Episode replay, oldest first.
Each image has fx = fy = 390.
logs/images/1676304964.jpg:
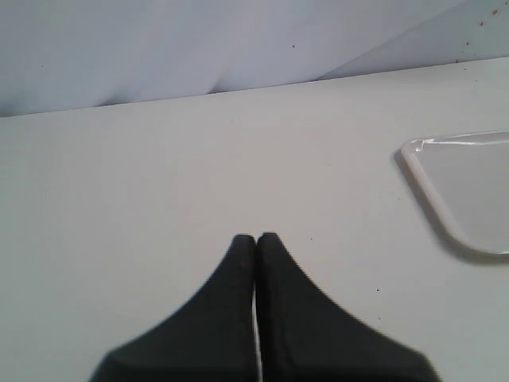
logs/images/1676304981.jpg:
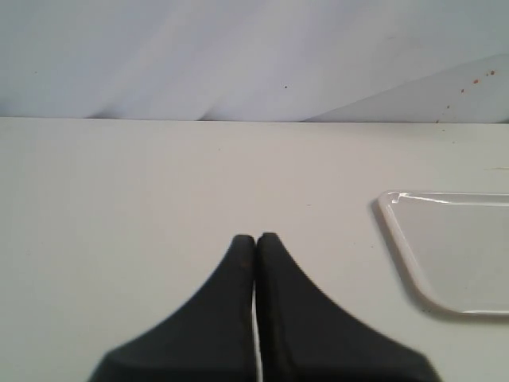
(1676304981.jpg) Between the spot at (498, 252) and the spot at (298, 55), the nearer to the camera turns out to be the spot at (498, 252).
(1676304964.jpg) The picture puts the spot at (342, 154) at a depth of 50.7 cm.
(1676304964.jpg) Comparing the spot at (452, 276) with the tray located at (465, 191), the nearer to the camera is the spot at (452, 276).
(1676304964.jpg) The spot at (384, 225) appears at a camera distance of 39.2 cm.
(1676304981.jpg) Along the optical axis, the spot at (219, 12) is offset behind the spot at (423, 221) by 14.7 cm.
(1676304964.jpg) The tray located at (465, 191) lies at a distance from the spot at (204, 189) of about 29.5 cm.
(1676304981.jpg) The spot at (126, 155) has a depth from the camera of 62.9 cm.
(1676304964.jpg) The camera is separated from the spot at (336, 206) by 42.5 cm.
